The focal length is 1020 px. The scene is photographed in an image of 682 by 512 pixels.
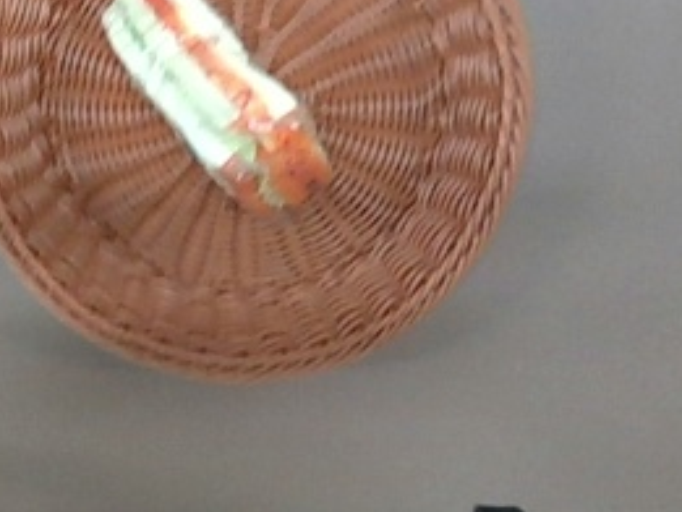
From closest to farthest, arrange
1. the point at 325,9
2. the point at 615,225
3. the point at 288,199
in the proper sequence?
the point at 288,199, the point at 325,9, the point at 615,225

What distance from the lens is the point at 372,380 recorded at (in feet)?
1.991

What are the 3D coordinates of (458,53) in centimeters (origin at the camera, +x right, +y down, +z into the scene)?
(6.1, -10.7, 53.6)

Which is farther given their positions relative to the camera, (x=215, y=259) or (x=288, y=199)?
(x=215, y=259)

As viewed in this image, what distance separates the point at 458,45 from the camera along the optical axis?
535mm

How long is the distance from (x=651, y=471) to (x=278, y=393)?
229 mm

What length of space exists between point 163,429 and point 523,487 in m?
0.220

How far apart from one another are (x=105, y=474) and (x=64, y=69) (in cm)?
24.6

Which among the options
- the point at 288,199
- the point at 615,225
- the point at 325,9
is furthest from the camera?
the point at 615,225

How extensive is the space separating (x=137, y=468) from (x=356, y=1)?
30.6cm

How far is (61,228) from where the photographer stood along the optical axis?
0.543 meters

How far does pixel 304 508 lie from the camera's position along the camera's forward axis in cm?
62.6

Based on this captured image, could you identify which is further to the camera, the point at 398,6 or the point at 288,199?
the point at 398,6

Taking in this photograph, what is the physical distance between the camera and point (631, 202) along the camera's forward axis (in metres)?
0.588

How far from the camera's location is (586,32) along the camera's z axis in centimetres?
56.2

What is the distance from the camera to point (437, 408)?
0.614 metres

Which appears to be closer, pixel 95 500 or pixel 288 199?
pixel 288 199

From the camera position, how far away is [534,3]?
1.824ft

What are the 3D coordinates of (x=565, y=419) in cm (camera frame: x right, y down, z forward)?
(13.2, 9.6, 62.0)

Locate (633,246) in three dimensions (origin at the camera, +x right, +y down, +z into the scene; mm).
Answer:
(166, -6, 595)

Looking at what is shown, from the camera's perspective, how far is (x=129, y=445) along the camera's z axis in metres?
0.610

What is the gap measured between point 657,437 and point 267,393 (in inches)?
9.17

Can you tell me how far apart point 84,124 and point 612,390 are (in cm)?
34.3
